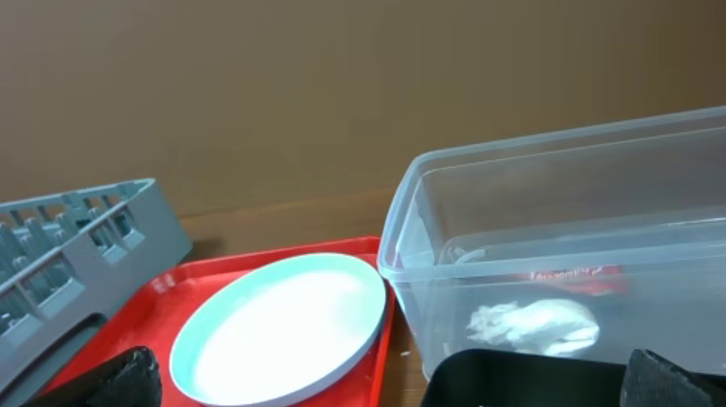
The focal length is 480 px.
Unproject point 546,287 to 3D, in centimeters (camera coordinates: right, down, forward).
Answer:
(9.9, 4.5, 25.4)

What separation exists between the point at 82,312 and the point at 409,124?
408 mm

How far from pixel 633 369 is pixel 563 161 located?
13.16 inches

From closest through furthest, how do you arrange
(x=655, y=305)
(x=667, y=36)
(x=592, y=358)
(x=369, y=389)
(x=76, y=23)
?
(x=655, y=305) < (x=592, y=358) < (x=369, y=389) < (x=667, y=36) < (x=76, y=23)

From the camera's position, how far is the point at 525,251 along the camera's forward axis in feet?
1.386

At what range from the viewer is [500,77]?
1.814 feet

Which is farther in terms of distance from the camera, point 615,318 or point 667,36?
point 667,36

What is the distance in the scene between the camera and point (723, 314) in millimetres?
240

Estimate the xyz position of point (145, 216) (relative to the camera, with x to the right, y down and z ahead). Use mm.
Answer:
(-252, 14, 575)

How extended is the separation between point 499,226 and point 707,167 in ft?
0.572

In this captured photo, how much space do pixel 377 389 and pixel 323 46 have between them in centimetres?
41.4

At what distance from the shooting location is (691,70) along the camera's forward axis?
1.644 ft

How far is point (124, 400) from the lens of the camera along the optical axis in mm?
86

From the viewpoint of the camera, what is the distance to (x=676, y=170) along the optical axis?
37.6 centimetres

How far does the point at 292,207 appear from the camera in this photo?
674 millimetres

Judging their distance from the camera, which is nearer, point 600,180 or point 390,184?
point 600,180

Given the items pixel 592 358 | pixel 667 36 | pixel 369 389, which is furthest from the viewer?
pixel 667 36

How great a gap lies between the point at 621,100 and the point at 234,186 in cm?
52.1

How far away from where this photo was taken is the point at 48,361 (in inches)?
17.64

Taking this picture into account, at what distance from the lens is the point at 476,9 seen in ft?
1.721

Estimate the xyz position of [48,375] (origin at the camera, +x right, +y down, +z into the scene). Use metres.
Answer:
(-0.278, 0.152, 0.444)

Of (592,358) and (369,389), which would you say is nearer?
(592,358)

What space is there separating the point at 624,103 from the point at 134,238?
57.7 cm
